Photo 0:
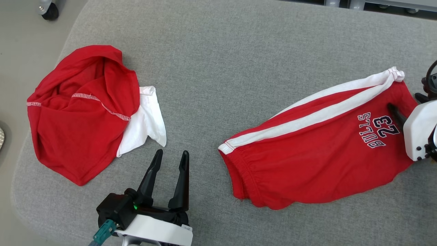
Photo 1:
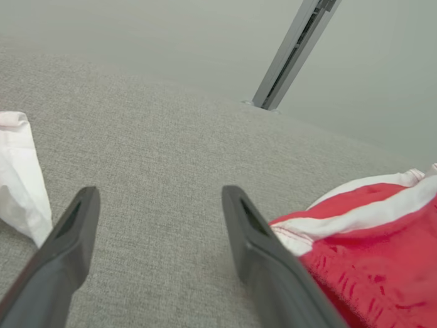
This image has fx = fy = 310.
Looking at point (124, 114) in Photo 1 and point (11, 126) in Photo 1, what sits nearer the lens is point (11, 126) in Photo 1.
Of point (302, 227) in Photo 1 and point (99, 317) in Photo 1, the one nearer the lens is point (99, 317) in Photo 1.
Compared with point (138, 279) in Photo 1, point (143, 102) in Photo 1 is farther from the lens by 0.148 metres.
